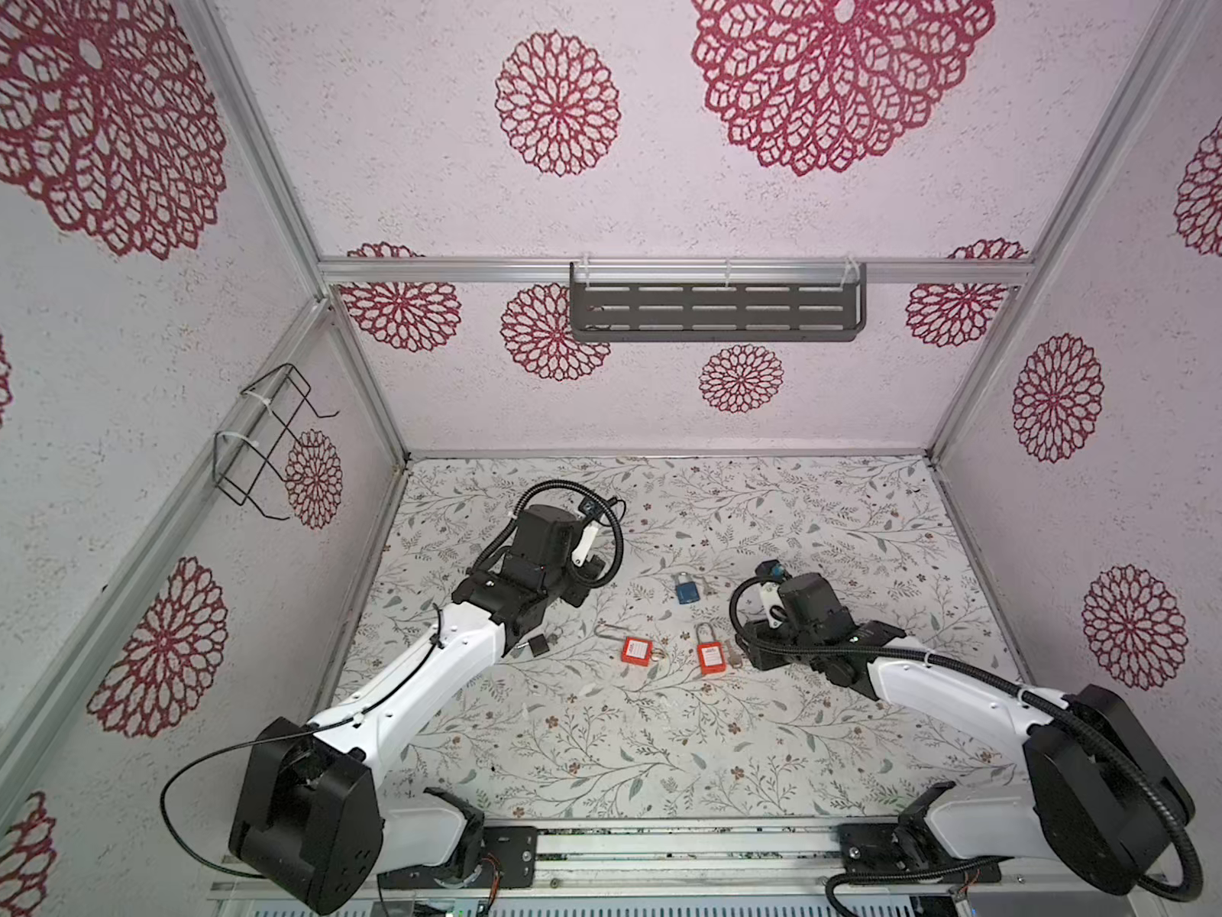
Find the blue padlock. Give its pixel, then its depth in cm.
(688, 594), 100.7 cm
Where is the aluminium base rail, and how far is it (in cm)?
(811, 851), 77.6 cm
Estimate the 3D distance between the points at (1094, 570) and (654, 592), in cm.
69.0
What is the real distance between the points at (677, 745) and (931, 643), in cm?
46.9
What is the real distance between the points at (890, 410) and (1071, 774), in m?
0.905
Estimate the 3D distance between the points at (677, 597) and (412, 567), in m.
0.495
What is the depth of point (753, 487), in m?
1.186
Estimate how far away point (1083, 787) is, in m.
0.427
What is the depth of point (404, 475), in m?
1.233
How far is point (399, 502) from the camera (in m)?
1.172
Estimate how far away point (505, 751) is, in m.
0.850
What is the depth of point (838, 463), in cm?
123.3
